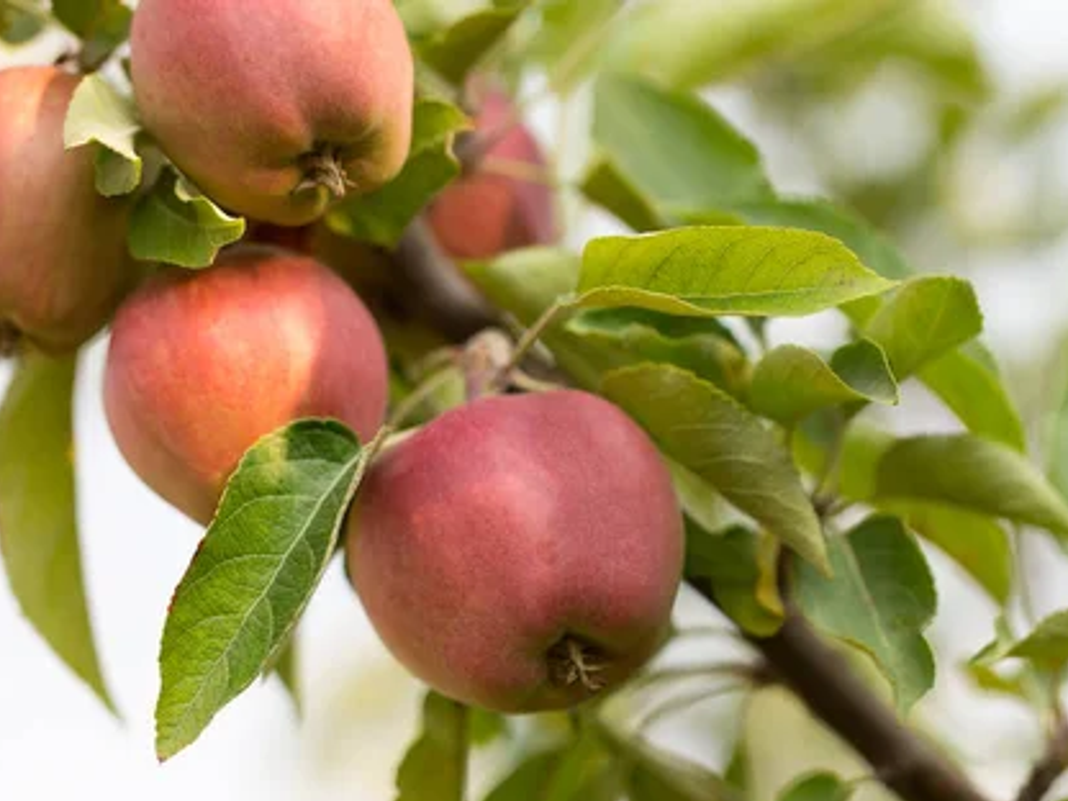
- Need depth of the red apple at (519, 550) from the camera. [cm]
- about 57.2 centimetres
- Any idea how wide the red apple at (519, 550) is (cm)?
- about 6.5 centimetres
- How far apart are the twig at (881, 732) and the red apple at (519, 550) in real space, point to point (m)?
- about 0.120 metres
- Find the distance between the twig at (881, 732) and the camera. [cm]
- about 65.2 centimetres
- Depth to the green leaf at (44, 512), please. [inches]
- about 26.6 inches
